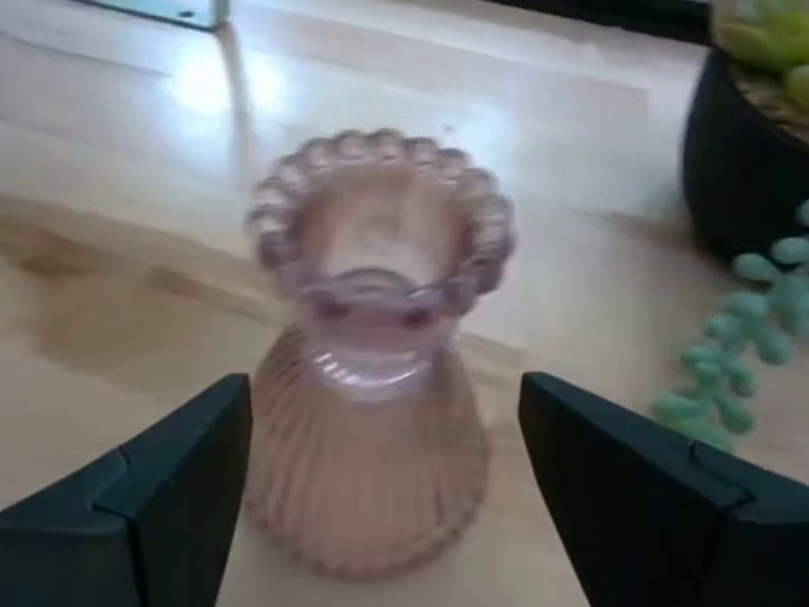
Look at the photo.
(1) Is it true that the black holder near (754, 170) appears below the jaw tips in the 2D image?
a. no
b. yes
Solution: a.
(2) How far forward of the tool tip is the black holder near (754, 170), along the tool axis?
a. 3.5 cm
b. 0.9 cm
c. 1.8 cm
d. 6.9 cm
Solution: d.
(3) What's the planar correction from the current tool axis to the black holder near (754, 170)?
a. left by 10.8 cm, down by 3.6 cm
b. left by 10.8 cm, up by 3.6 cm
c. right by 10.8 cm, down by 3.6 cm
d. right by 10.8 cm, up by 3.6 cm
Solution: d.
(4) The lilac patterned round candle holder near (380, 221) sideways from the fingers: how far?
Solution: left by 0.4 cm
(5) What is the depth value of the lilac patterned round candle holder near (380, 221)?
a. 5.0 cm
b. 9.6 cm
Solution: b.
